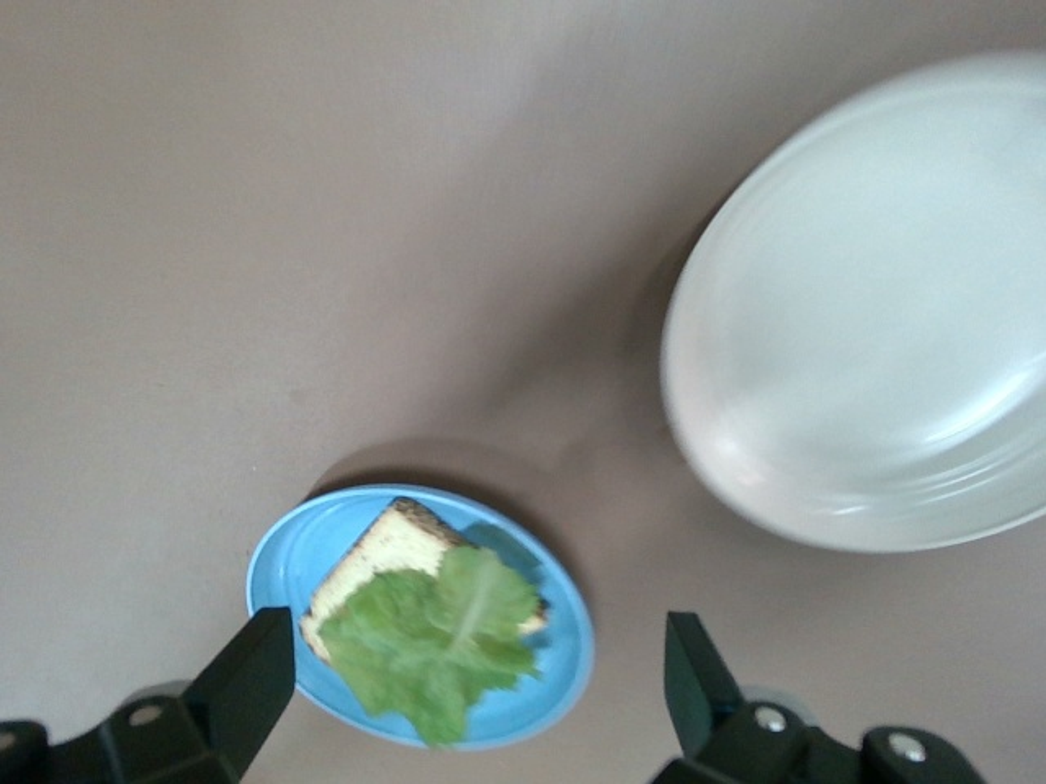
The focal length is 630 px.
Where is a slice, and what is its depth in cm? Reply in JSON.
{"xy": [409, 538], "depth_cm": 33.9}
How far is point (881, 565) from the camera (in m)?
0.328
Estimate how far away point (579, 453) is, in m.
0.321
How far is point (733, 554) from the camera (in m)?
0.337
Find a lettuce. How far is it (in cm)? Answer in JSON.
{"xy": [419, 644], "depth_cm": 35.2}
